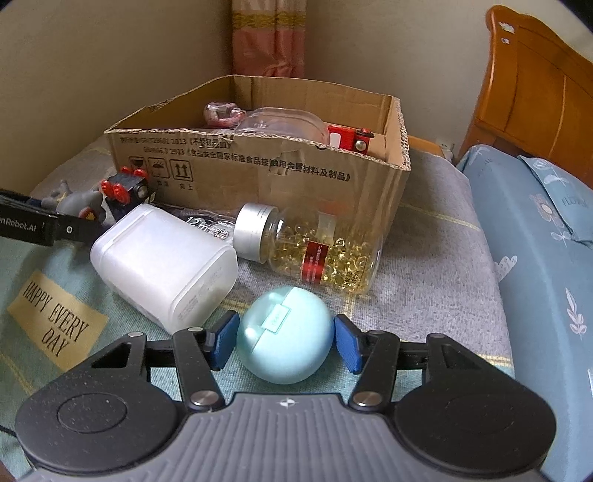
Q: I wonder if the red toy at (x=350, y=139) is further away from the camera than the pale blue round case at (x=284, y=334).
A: Yep
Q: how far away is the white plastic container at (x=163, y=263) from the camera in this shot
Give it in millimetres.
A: About 144 millimetres
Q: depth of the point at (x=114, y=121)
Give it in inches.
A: About 17 inches
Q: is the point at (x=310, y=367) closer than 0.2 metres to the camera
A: Yep
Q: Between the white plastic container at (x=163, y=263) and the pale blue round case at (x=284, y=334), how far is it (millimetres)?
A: About 78 millimetres
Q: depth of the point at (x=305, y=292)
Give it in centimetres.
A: About 14 centimetres
